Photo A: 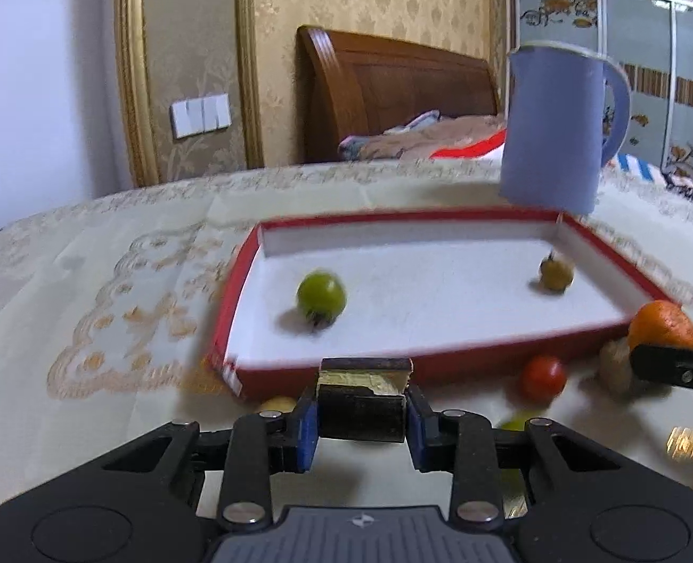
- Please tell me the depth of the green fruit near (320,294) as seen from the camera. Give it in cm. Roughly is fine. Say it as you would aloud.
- Twenty-seven centimetres
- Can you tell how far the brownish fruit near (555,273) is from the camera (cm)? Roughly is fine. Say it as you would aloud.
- Thirty centimetres
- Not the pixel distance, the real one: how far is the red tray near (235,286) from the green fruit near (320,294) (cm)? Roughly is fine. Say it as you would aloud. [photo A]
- Six centimetres
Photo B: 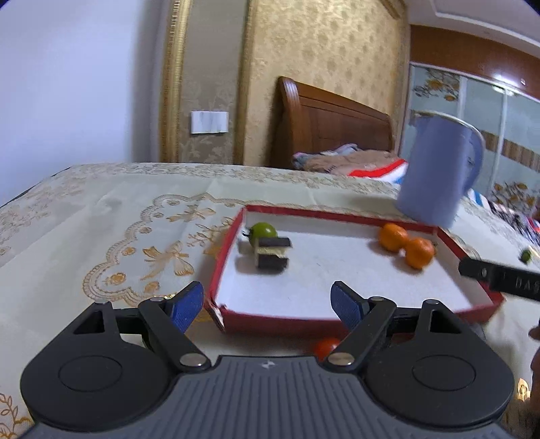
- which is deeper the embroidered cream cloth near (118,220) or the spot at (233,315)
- The embroidered cream cloth near (118,220)
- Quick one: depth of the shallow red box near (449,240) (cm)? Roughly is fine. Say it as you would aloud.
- Thirty-two centimetres
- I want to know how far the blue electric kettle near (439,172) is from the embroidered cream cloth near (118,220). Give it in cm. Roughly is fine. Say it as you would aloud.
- Fifty-nine centimetres
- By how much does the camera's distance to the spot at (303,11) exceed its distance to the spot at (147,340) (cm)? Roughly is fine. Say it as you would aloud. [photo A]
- Eighty-seven centimetres
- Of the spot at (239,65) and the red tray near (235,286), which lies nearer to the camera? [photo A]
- The red tray near (235,286)
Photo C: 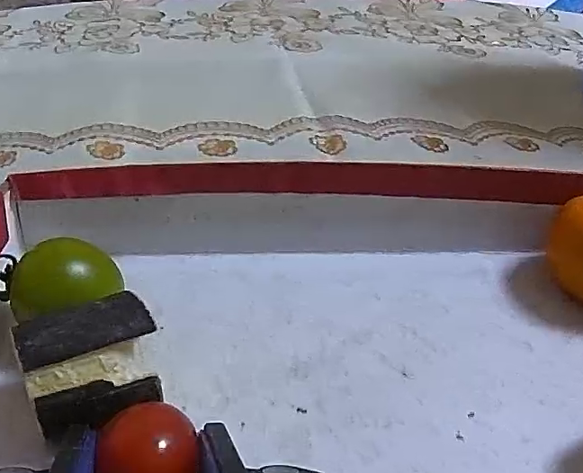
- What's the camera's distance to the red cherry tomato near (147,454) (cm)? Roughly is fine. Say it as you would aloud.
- Fourteen centimetres
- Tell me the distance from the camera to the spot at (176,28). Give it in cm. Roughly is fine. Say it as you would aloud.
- Forty-seven centimetres
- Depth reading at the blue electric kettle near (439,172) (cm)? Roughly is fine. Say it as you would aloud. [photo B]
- Forty-two centimetres
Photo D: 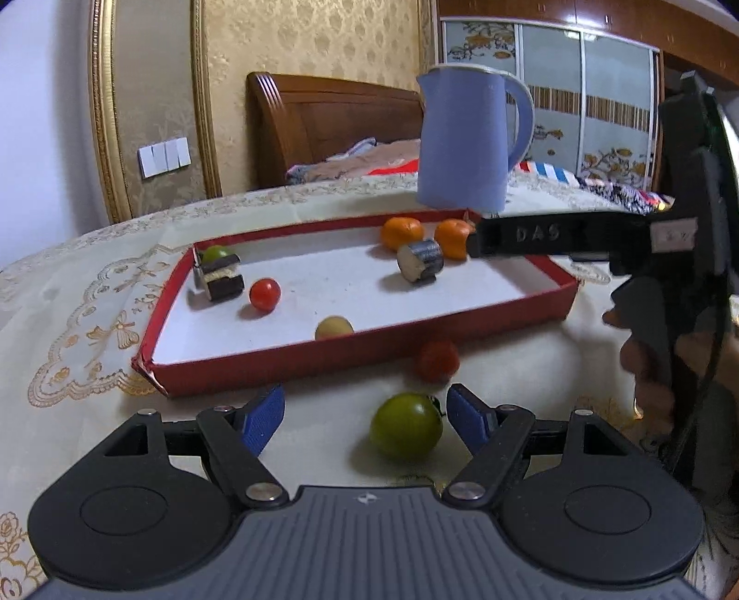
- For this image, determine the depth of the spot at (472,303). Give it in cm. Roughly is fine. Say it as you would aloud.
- Twenty-eight centimetres
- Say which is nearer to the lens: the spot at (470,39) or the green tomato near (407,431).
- The green tomato near (407,431)
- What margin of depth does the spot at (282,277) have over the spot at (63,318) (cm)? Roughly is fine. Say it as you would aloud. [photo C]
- Seven centimetres
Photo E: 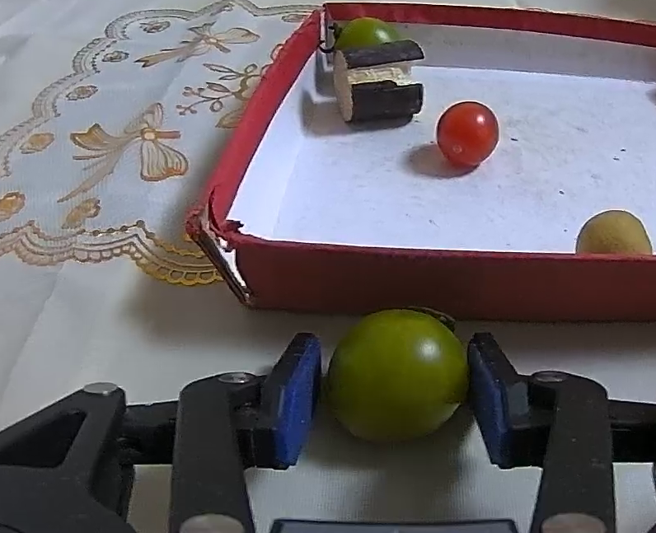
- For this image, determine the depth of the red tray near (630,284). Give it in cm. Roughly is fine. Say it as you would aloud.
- Sixteen centimetres
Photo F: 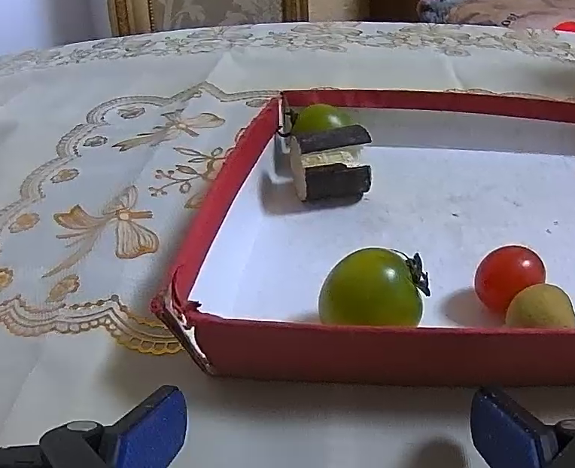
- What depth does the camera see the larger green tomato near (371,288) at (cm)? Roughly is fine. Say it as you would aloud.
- Eighteen centimetres
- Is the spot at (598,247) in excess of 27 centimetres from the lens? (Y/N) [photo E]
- N
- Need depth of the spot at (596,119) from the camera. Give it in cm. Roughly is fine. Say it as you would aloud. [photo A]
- Forty-three centimetres
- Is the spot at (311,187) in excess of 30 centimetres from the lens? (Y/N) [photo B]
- Y
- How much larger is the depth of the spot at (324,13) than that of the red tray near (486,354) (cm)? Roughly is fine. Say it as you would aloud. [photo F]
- One hundred two centimetres
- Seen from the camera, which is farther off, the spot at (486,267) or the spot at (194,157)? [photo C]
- The spot at (194,157)
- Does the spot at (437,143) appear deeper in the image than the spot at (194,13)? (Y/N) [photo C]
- N
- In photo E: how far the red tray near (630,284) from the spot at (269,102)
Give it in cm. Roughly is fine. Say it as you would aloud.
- Fifteen centimetres
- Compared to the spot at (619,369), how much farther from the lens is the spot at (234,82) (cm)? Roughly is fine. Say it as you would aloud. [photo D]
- Eighty-one centimetres
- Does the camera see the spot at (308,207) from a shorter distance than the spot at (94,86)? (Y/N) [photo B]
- Y
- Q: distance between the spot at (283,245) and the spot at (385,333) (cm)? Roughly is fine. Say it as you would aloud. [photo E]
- Four centimetres
